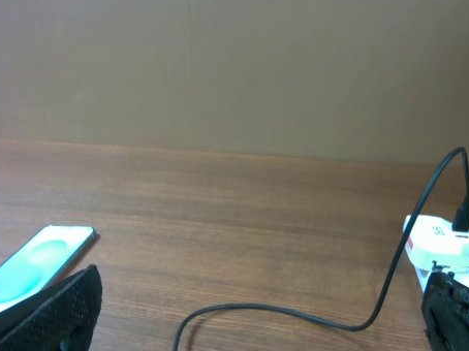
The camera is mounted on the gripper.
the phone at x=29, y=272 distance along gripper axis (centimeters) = 19.4
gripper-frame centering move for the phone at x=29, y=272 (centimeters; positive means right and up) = -24.5, -17.4
